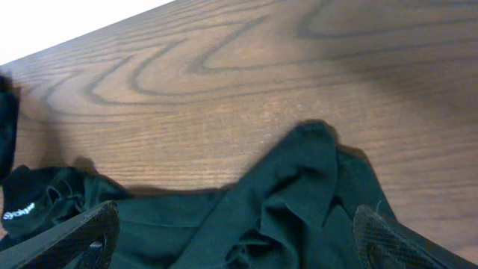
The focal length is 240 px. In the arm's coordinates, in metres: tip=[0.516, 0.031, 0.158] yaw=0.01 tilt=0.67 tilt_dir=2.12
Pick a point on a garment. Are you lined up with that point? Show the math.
Garment: at (272, 223)
Where the gripper would land, going straight down: (294, 190)
Error right in the picture ≈ -0.021 m
Error up in the picture ≈ -0.032 m
Picture right, in the arm's axes = (cos(yaw), sin(yaw)) = (cos(0.01), sin(0.01)) = (1.000, 0.010)
Picture up, in the arm's axes = (-sin(yaw), cos(yaw)) = (-0.010, 1.000)
Move = error right × picture right + error up × picture up = -0.021 × (1.000, 0.010) + (-0.032) × (-0.010, 1.000) = (-0.021, -0.032) m
New position = tip + move = (0.516, 0.031) + (-0.021, -0.032) = (0.495, -0.001) m
Length of the move = √((-0.021)² + (-0.032)²) = 0.038 m
Lined up (within 0.02 m)? 0.038 ≥ 0.02, so no
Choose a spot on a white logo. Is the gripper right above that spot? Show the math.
White logo: at (30, 206)
Where the gripper would land, going straight down: (294, 190)
Error right in the picture ≈ -0.363 m
Error up in the picture ≈ -0.036 m
Picture right, in the arm's axes = (cos(yaw), sin(yaw)) = (cos(0.01), sin(0.01)) = (1.000, 0.010)
Picture up, in the arm's axes = (-sin(yaw), cos(yaw)) = (-0.010, 1.000)
Move = error right × picture right + error up × picture up = -0.363 × (1.000, 0.010) + (-0.036) × (-0.010, 1.000) = (-0.363, -0.040) m
New position = tip + move = (0.516, 0.031) + (-0.363, -0.040) = (0.153, -0.009) m
Length of the move = √((-0.363)² + (-0.040)²) = 0.365 m
Lined up (within 0.02 m)? 0.365 ≥ 0.02, so no
